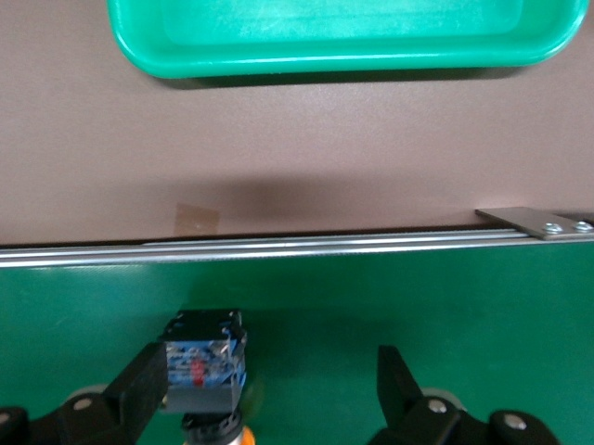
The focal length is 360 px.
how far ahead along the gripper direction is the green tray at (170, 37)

7.0cm more.

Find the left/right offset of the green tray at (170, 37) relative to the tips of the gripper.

6.6cm left, approximately.

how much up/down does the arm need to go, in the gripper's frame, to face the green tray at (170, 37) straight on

I'd say 16.5cm up.

